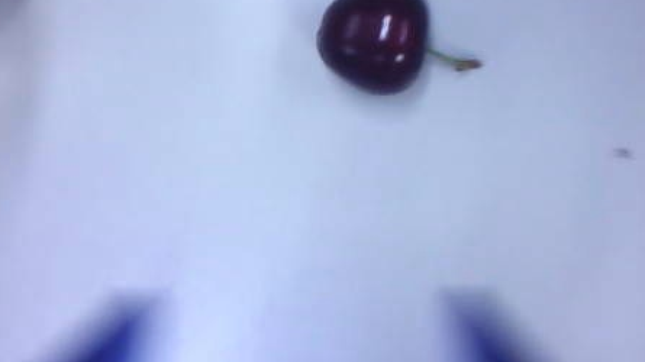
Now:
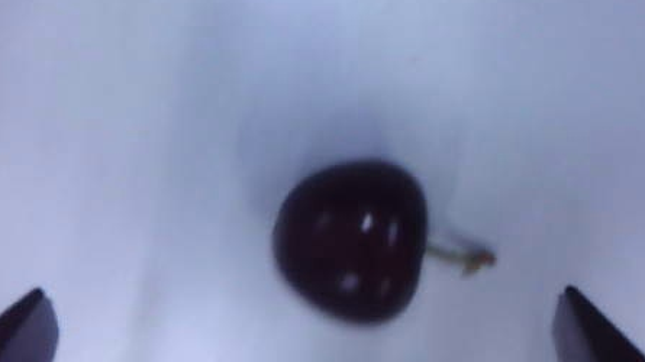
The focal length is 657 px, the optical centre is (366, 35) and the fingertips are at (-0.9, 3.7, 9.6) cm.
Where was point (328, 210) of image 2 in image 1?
[358, 13]
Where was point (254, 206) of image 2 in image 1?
[303, 21]
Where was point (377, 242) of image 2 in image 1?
[393, 32]
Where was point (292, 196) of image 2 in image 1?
[330, 7]
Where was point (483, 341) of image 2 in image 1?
[473, 125]
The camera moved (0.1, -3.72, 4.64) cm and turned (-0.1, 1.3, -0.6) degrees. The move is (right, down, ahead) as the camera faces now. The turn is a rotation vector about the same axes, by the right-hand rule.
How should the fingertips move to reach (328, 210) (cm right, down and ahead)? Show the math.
Same point in image 1: (358, 13)
Lens distortion: small
With the camera's turn undone = (358, 13) rotated by (0.1, -1.3, 0.6) degrees = (343, 12)
Shift in y = 12 - 210 = -198 px
Pixels from centre = 12 - 35 = -23 px
Depth = (focal length * move down - pixels from centre * move ahead) / shift = (657 * (-3.72) - (-23) * 4.64) / (-198) = (-2444.04 - (-106.72)) / (-198) = -2337.32 / (-198) = 11.8 cm
Right of the camera = (x - centre x) * depth / focal length = (328 - 366) * 11.8 / 657 = -0.7 cm
Down from the camera = (y - centre y) * depth / focal length = (210 - 35) * 11.8 / 657 = 3.1 cm
From the fingertips = (right, down, depth) - fingertips = (-0.7, 3.1, 11.8) - (-0.9, 3.7, 9.6) = (0.2, -0.6, 2.2) cm
Would closing now pinch that exact spot? no
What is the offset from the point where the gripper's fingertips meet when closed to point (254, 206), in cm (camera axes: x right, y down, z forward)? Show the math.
Same point in image 1: (303, 21)
Lens distortion: small
With the camera's turn undone = (303, 21) rotated by (0.1, -1.3, 0.6) degrees = (288, 19)
Shift in y = 19 - 206 = -187 px
Pixels from centre = 19 - 35 = -16 px
Depth = (focal length * move down - pixels from centre * move ahead) / shift = (657 * (-3.72) - (-16) * 4.64) / (-187) = (-2444.04 - (-74.24)) / (-187) = -2369.8 / (-187) = 12.7 cm
Right of the camera = (x - centre x) * depth / focal length = (254 - 366) * 12.7 / 657 = -2.2 cm
Down from the camera = (y - centre y) * depth / focal length = (206 - 35) * 12.7 / 657 = 3.3 cm
From the fingertips = (right, down, depth) - fingertips = (-2.2, 3.3, 12.7) - (-0.9, 3.7, 9.6) = (-1.3, -0.4, 3.1) cm
Would closing now pinch that exact spot? no
